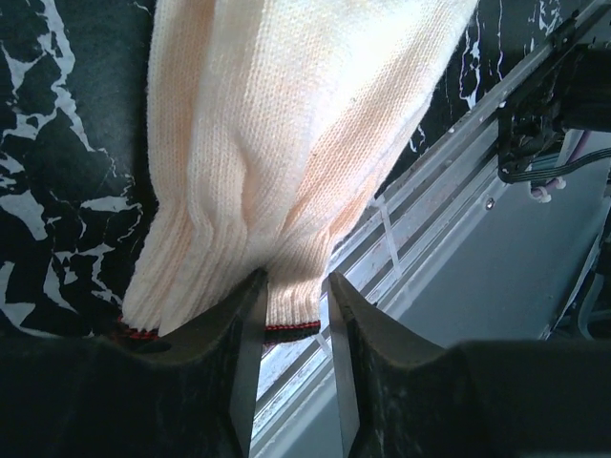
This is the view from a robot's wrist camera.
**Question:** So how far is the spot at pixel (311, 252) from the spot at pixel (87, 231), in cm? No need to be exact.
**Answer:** 7 centimeters

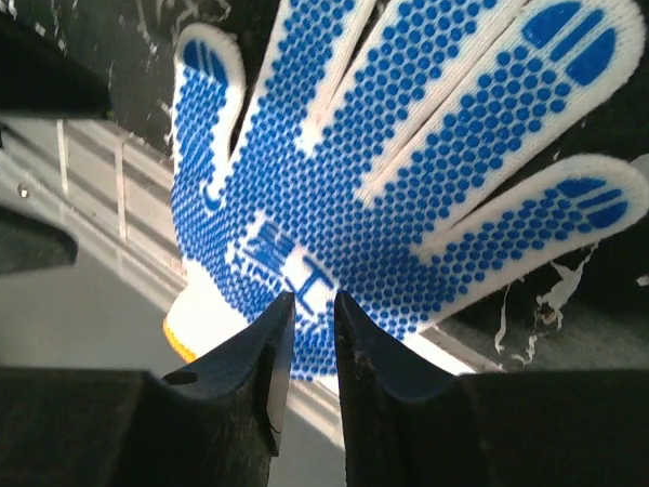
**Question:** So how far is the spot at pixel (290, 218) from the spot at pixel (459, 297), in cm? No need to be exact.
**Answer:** 7 centimeters

